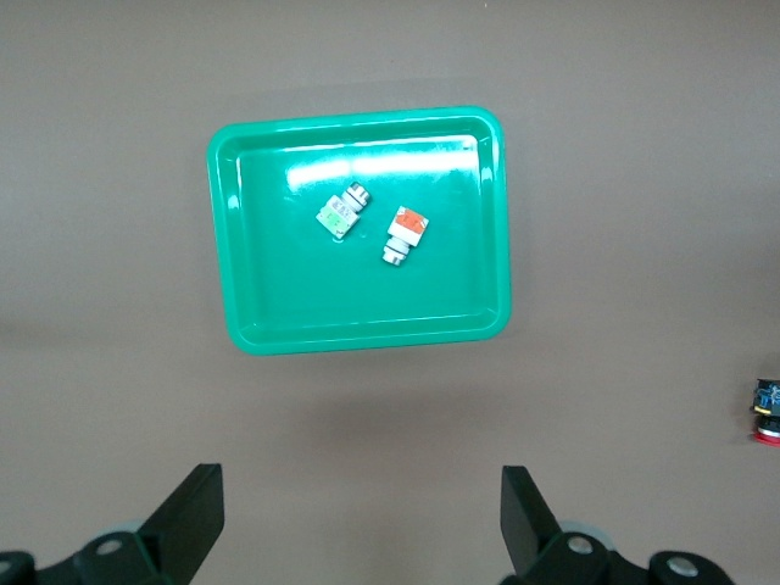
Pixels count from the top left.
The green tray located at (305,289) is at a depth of 57.3 centimetres.
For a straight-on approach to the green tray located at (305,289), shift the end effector 9.8 centimetres left and 3.6 centimetres up.
